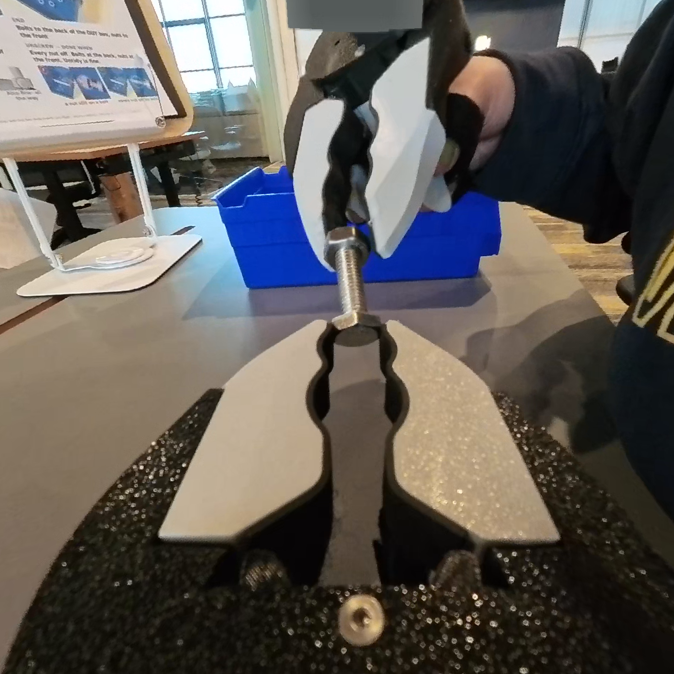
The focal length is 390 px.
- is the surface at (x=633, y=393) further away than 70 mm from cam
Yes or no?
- Yes
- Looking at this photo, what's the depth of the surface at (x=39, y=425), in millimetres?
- About 279 mm
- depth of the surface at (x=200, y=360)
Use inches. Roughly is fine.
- About 13 in
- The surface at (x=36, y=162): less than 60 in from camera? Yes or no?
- No
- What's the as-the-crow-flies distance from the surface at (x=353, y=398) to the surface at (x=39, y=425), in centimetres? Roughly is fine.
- About 22 cm
